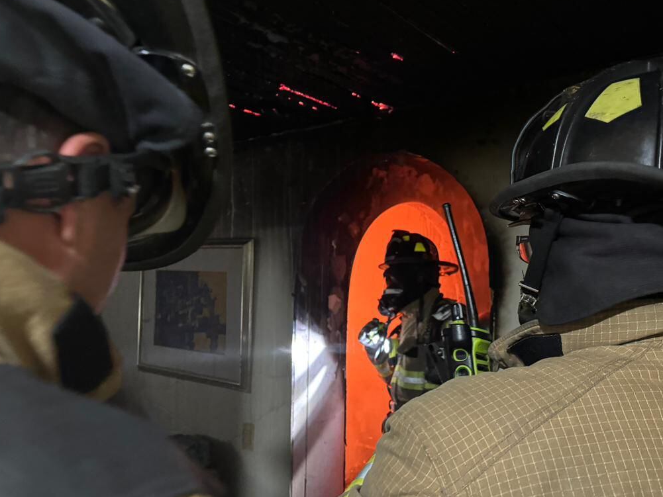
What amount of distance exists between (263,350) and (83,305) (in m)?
1.83

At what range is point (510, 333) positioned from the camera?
30.5 inches

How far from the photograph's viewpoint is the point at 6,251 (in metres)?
0.25

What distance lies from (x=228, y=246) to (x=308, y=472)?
3.20 ft

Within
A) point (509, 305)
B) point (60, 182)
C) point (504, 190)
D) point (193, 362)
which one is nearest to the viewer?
point (60, 182)

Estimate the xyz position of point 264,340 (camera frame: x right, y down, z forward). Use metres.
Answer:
(-0.28, 0.39, 2.07)

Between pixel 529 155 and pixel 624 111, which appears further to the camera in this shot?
pixel 529 155

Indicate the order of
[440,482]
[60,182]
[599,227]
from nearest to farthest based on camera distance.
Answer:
[60,182] → [440,482] → [599,227]

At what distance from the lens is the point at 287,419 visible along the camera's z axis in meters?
2.02

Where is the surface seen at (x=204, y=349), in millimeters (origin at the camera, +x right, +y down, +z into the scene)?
(-518, 412, 2024)

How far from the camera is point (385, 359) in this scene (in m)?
1.84

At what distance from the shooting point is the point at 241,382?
80.7 inches

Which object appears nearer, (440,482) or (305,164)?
(440,482)

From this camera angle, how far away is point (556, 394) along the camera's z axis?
1.76 ft

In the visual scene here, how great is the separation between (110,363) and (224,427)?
185 centimetres

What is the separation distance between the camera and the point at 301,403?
1991 millimetres

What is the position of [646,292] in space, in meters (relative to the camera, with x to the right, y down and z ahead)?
(0.38, 0.05, 0.58)

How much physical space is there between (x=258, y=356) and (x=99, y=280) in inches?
71.1

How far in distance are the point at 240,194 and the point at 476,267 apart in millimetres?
1103

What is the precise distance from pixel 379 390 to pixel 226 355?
652 mm

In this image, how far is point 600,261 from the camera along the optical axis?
2.05ft

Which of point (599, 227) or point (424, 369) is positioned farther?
point (424, 369)

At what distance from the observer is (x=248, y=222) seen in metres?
2.13
